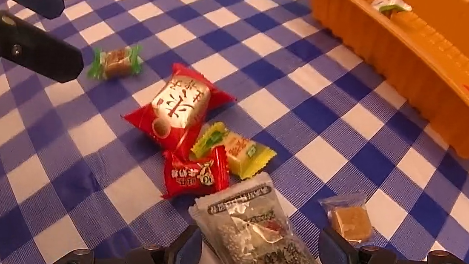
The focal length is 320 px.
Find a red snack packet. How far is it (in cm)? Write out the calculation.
Location: (202, 176)
Edge pixels: (163, 175), (227, 168)
Size in pixels = √((227 - 163)² + (175 - 168)²) = 64 px
Physical size ≈ 3.7 cm
Distance from the camera = focal length · physical size / size in pixels = 320 · 3.7 / 64 = 18.5 cm
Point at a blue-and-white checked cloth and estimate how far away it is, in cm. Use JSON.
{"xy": [37, 170], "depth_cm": 17.2}
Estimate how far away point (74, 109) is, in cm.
20.4
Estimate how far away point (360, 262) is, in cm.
9.3
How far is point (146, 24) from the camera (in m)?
0.269
